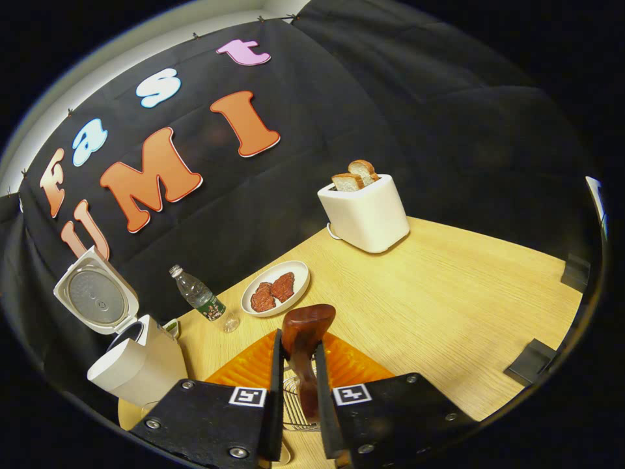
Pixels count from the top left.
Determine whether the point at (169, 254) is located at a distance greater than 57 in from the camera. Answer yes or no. no
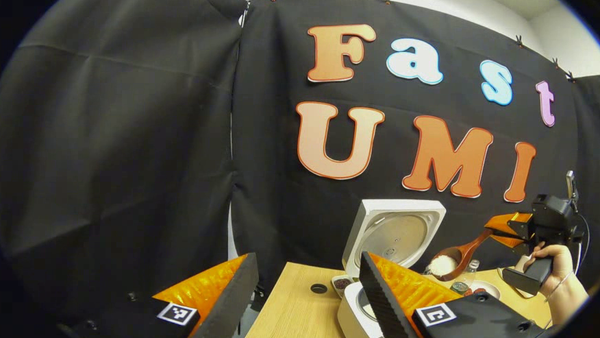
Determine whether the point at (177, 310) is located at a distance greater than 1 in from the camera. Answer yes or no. yes
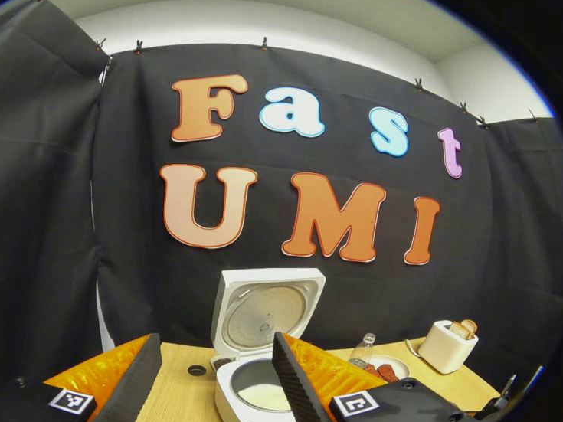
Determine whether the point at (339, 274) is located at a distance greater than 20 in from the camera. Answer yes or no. yes
